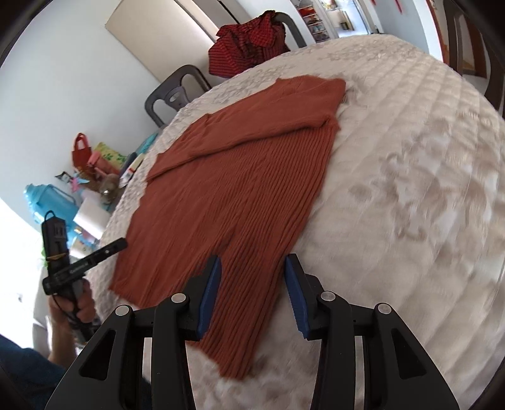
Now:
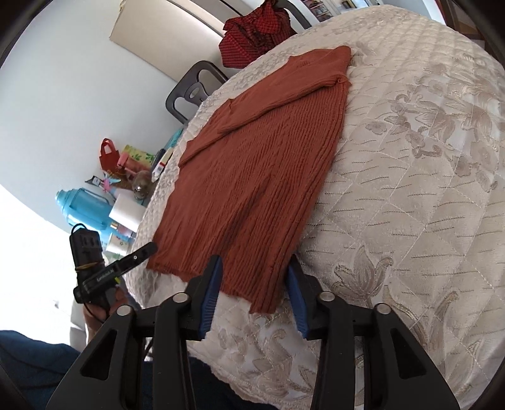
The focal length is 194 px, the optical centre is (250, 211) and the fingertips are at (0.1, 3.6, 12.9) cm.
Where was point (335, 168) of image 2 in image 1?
[307, 234]
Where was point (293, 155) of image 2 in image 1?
[263, 208]
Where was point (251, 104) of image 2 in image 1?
[227, 130]
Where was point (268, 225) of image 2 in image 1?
[227, 289]
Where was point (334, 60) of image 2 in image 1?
[325, 94]
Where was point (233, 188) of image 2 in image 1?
[196, 231]
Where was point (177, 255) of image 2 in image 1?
[136, 287]
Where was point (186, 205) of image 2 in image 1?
[148, 232]
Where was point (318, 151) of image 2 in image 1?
[291, 210]
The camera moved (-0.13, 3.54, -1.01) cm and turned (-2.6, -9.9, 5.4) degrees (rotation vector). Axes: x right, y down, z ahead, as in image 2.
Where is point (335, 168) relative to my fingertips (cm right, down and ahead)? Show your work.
Match in image 1: (307, 234)
Lens distortion: too large to triangulate
Estimated depth ≈ 12.4 cm
Right of the camera ≈ 5.9 cm
Down from the camera ≈ -3.0 cm
Offset = (right, down, depth) − fingertips = (5.9, -3.0, 12.4) − (0.1, 3.6, 12.9) = (5.8, -6.6, -0.5) cm
Would the fingertips close on that exact spot? no
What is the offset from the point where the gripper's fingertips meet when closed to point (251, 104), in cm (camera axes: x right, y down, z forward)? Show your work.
Match in image 1: (227, 130)
Lens distortion: too large to triangulate
Estimated depth ≈ 26.5 cm
Right of the camera ≈ 0.1 cm
Down from the camera ≈ -16.3 cm
Offset = (right, down, depth) − fingertips = (0.1, -16.3, 26.5) − (0.1, 3.6, 12.9) = (0.0, -19.9, 13.6) cm
Would the fingertips close on that exact spot? no
